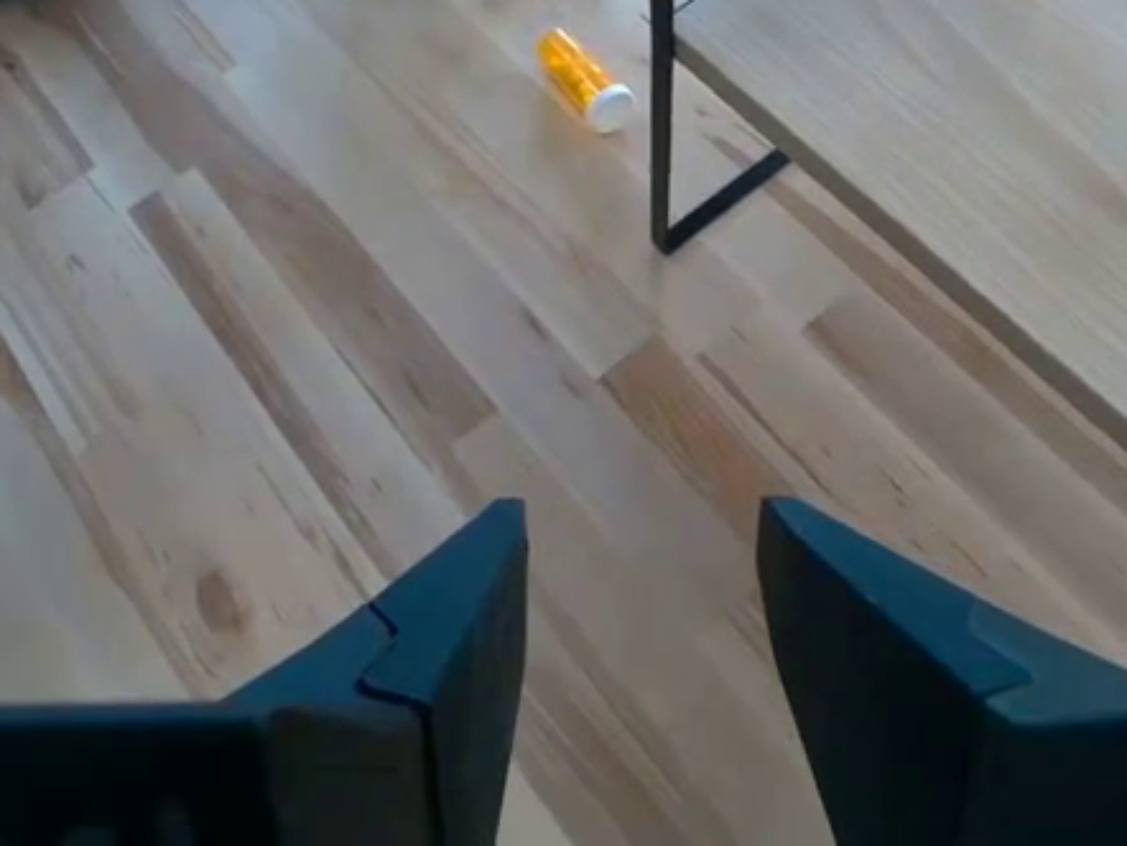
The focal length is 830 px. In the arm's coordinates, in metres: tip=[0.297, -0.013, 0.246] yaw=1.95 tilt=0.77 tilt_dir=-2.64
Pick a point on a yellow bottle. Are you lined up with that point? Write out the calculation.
Yellow bottle: pixel (603, 98)
Going straight down, the gripper lands at: (674, 675)
Offset right in the image ≈ -0.025 m
Offset up in the image ≈ 0.292 m
Image right, in the arm's axes = (cos(yaw), sin(yaw)) = (cos(1.95), sin(1.95)) = (-0.370, 0.929)
Image up, in the arm's axes = (-sin(yaw), cos(yaw)) = (-0.929, -0.370)
Move = offset right · image right + offset up · image up = -0.025 · (-0.370, 0.929) + 0.292 · (-0.929, -0.370) = (-0.262, -0.131) m
Target = tip + move = (0.297, -0.013) + (-0.262, -0.131) = (0.035, -0.144) m
Length of the move = √((-0.262)² + (-0.131)²) = 0.293 m
Lined up (within 0.02 m)? 0.293 ≥ 0.02, so no
